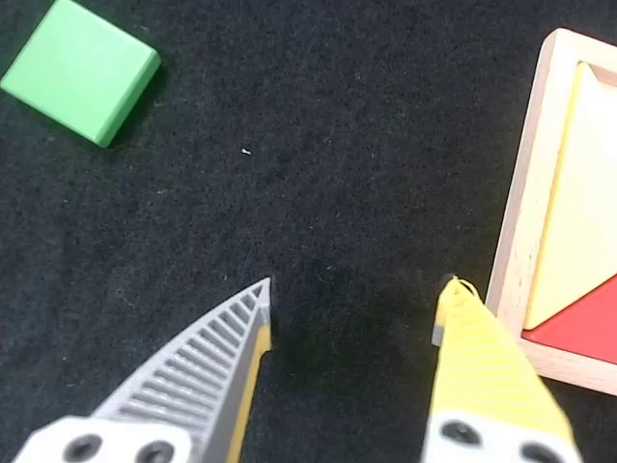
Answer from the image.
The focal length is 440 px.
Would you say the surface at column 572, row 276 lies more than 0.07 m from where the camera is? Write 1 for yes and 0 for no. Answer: 1
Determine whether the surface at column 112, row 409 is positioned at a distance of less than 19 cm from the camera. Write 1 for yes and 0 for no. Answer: 1
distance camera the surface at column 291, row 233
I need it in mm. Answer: 149 mm.
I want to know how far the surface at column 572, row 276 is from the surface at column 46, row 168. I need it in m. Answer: 0.181 m.
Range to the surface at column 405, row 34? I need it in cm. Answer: 16.1 cm.
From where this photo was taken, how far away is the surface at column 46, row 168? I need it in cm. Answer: 14.2 cm.
